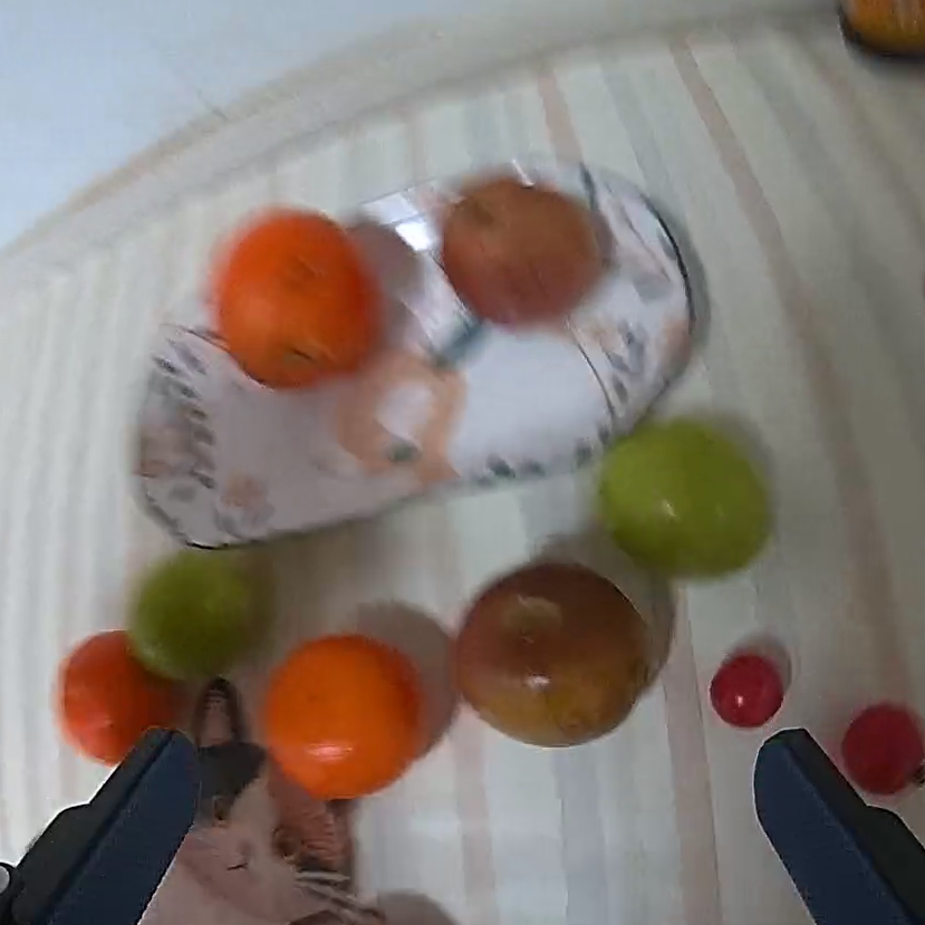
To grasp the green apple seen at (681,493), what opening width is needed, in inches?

~2.3 in

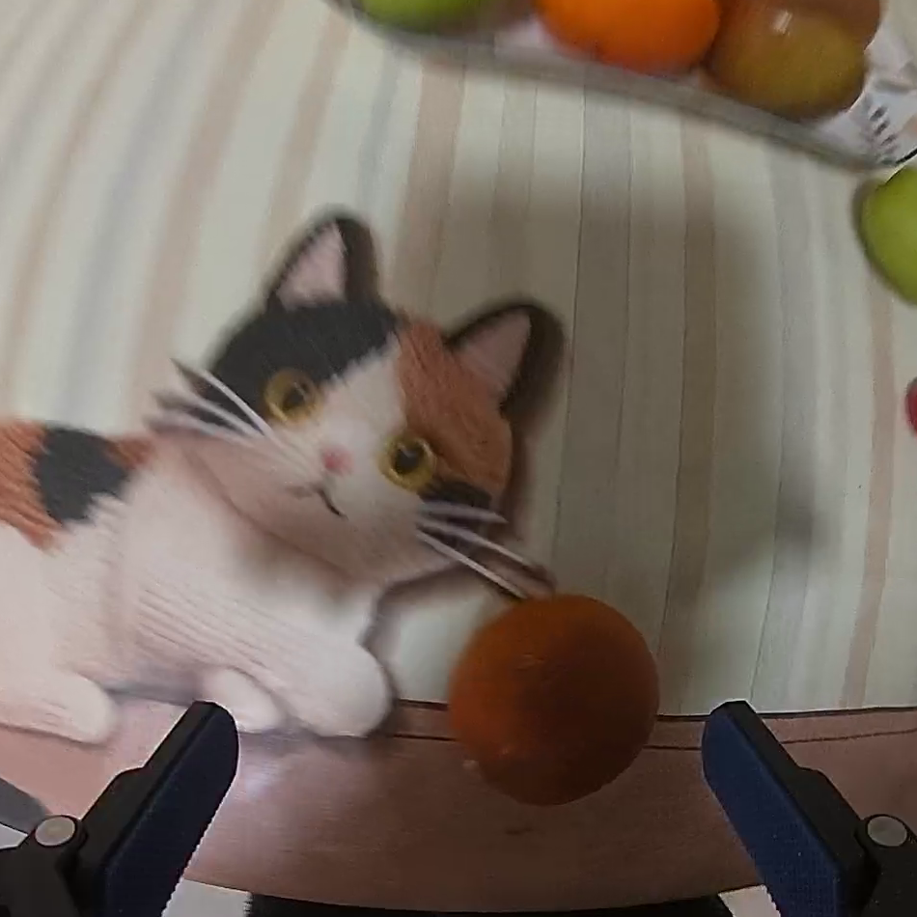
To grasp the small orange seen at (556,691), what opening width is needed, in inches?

~2.0 in

